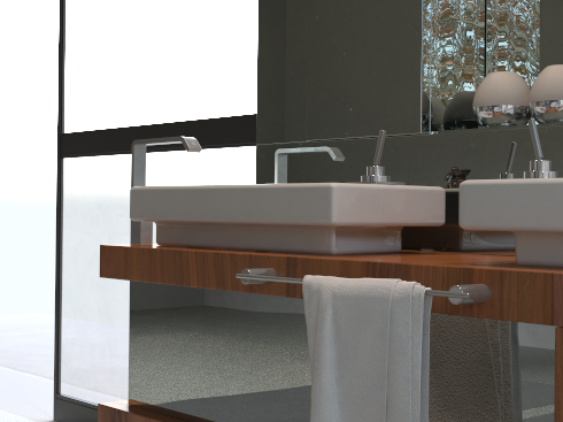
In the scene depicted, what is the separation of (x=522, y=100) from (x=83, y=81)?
4.47 metres

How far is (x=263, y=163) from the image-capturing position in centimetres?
282

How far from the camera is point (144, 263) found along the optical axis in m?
2.43

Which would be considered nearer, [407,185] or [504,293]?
[504,293]

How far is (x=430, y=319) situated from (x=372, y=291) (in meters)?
0.15

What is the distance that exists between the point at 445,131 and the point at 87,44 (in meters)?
4.37

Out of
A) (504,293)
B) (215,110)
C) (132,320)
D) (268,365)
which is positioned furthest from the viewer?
(215,110)

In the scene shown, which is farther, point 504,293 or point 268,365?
point 268,365

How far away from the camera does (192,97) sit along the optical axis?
5646 millimetres

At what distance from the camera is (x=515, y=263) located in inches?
72.4

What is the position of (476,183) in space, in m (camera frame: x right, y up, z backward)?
(0.34, 0.05, -1.76)

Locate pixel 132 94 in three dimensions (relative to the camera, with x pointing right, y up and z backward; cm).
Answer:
(-87, 68, -598)

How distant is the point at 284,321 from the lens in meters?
2.12

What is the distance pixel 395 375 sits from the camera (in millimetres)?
1693

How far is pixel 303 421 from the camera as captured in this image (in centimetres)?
207

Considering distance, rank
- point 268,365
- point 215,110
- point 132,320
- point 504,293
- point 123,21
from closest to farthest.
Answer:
point 504,293 < point 268,365 < point 132,320 < point 215,110 < point 123,21

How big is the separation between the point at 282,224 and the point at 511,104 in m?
0.58

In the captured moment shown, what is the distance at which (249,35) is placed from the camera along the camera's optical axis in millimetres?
5379

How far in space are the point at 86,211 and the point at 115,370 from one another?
10.2 feet

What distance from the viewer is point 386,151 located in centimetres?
247

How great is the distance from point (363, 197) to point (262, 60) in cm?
87

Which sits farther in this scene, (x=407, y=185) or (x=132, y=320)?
(x=132, y=320)

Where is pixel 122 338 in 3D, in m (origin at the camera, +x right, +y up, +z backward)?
(-1.56, -1.25, -9.98)
